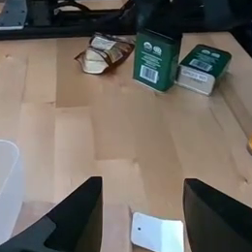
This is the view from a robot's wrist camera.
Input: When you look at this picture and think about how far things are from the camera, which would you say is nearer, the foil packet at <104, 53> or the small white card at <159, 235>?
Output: the small white card
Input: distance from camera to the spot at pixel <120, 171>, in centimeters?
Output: around 34.7 cm
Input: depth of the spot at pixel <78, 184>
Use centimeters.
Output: around 32.9 cm
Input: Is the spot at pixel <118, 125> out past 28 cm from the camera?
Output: yep
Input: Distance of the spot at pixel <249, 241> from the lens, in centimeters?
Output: around 6.4 cm
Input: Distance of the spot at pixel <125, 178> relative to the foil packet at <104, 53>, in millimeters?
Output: around 221 mm
